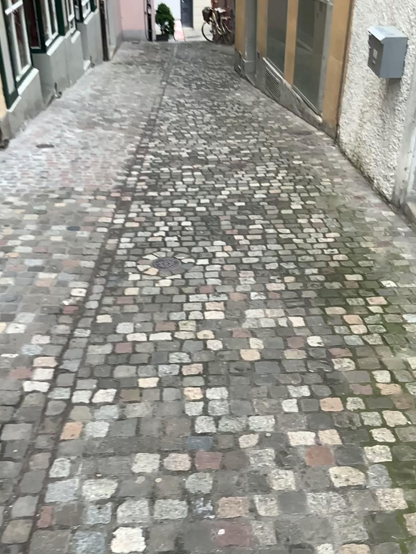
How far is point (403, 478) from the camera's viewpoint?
213 centimetres

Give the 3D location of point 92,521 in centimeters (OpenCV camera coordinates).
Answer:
(-37, 78, 198)

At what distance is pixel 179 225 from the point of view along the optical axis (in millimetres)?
4350

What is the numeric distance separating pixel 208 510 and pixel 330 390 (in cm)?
81

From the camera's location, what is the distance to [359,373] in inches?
107

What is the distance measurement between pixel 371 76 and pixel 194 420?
3297mm

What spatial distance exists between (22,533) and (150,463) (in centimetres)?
48

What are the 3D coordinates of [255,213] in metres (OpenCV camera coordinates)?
(0.34, -0.46, 4.54)

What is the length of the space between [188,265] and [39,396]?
4.72ft

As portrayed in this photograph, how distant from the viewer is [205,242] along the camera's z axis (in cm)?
408

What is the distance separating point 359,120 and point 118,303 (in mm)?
2727

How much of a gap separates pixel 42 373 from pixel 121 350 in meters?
0.38

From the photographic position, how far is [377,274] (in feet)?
11.9

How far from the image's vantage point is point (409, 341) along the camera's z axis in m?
2.95

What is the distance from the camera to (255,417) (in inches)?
96.6

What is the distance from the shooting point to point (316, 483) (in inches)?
83.4

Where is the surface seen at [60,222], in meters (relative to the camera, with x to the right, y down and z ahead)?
(-1.03, -0.38, 4.33)

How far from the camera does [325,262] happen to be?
3.78 m
